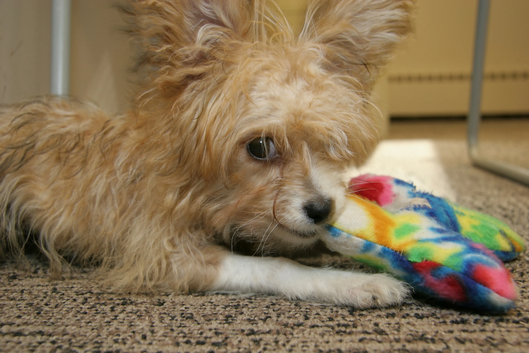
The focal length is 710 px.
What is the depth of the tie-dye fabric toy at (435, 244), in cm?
39.0
